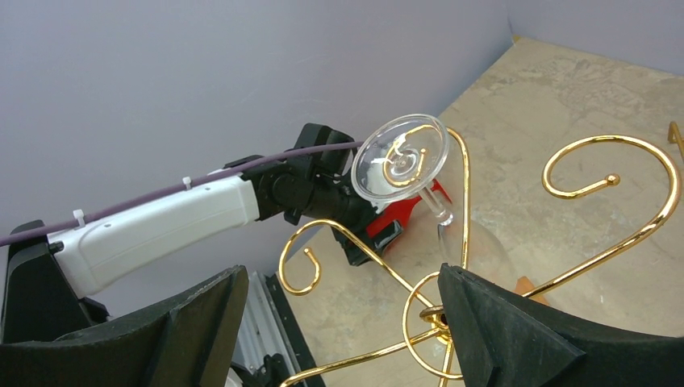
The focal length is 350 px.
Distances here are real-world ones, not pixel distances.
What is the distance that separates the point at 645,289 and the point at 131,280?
2.564 feet

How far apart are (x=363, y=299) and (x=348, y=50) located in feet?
1.38

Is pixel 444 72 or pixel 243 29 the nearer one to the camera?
pixel 243 29

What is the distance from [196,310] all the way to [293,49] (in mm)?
528

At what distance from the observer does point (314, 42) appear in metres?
0.56

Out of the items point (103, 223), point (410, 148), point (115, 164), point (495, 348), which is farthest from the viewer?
point (115, 164)

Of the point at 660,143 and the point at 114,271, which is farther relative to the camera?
the point at 660,143

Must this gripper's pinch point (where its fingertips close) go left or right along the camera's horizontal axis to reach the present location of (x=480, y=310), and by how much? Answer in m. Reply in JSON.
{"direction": "right", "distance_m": 0.040}

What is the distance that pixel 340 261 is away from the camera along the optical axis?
2.172 feet

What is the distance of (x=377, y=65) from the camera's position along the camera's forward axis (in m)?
0.63

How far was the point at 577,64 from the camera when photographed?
1.953 feet

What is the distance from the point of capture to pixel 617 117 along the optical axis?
1.683 feet

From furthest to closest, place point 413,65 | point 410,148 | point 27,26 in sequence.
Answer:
point 413,65, point 27,26, point 410,148

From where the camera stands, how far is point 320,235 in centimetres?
72.5

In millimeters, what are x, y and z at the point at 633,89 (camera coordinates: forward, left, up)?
(521, -430, 165)

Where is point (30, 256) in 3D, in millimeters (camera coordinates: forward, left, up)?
(280, 257, -47)

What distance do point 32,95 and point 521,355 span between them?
594mm

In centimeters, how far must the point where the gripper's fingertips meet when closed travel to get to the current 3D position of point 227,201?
25.9

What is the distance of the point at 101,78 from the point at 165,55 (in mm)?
88

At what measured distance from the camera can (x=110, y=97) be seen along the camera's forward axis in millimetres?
476

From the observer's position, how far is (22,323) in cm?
27.7

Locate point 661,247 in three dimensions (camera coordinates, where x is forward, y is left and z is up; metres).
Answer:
(0.409, -0.370, -0.059)

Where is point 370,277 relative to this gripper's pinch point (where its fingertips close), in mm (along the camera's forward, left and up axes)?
(459, -40, -111)

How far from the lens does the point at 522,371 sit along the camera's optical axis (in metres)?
0.08

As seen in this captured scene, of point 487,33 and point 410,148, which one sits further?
point 487,33

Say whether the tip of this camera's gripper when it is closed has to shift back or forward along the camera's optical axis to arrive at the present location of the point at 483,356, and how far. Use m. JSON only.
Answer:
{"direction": "back", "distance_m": 0.049}

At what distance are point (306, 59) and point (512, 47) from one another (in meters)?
0.42
